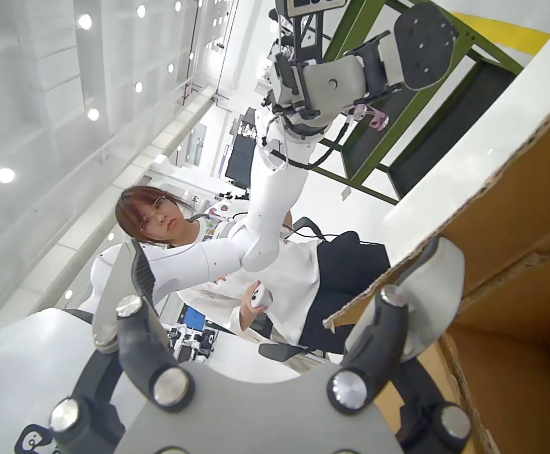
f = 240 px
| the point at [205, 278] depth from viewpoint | 49.4 centimeters |
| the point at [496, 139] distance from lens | 35.4 centimeters |
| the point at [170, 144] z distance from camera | 571.4 centimeters |
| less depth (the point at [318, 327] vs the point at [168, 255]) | the point at [168, 255] |
